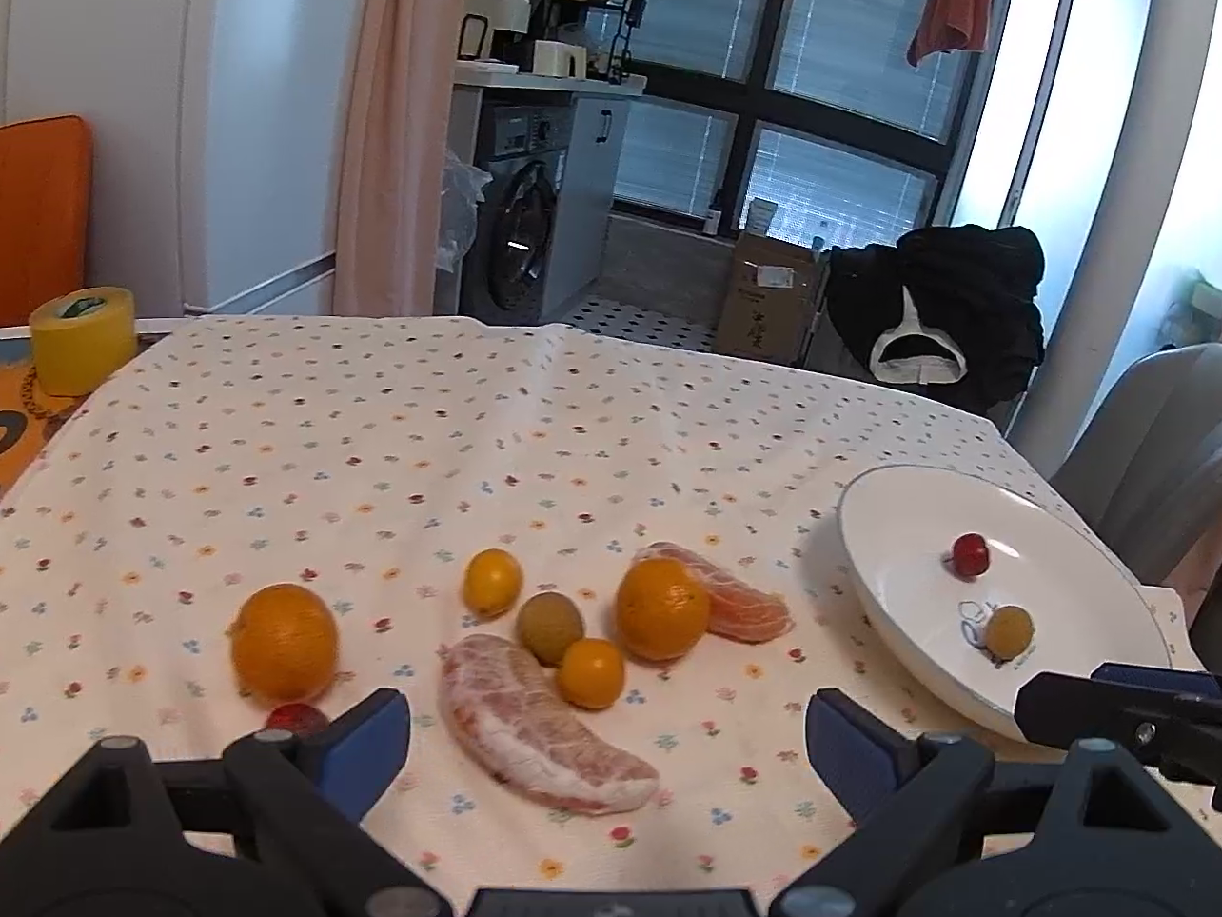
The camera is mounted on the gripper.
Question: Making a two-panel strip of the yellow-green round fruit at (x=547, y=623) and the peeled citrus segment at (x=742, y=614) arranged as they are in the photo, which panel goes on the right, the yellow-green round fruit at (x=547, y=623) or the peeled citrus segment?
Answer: The peeled citrus segment.

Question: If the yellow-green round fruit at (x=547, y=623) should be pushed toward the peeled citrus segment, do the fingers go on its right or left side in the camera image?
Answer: Left.

